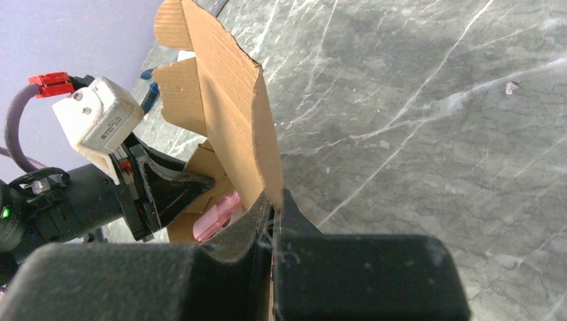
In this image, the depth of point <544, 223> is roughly 6.0 inches.
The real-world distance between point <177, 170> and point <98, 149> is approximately 4.4 inches.
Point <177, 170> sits 12.5 inches from the camera.
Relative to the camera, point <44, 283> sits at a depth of 1.2 inches.
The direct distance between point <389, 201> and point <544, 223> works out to 3.4 inches.
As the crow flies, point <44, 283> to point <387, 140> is 8.8 inches.
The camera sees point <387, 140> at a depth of 8.9 inches.
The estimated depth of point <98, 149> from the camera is 8.2 inches.
